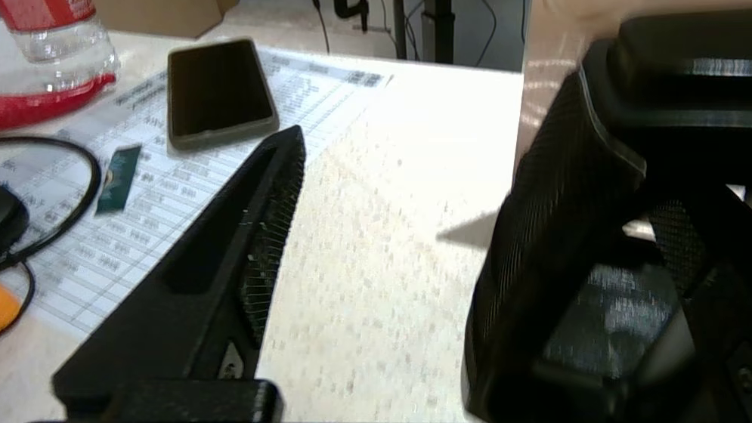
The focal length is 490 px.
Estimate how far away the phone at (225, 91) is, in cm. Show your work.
Actual size: about 7.7 cm
Opposite edges: (168, 103), (266, 84)
Apparent size = sqrt((266 - 168)^2 + (103 - 84)^2) = 100 px
Depth = focal length * actual size / apparent size = 490 * 7.7 / 100 = 37.7 cm
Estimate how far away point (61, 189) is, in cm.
32.1
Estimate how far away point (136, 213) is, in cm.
30.3
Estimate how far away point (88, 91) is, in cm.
40.7
